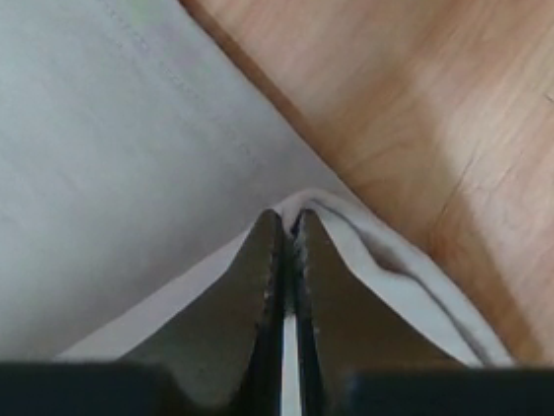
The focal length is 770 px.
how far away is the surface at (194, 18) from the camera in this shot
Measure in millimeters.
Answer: 188
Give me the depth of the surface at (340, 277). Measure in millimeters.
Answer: 112
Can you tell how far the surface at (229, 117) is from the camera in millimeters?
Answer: 198
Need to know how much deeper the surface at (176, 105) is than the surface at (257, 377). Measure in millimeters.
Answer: 120
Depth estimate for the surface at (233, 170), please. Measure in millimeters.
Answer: 206
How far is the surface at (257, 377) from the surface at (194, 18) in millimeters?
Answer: 127
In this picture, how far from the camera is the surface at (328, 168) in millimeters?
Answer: 197
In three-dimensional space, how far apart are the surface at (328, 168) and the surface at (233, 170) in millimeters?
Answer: 26
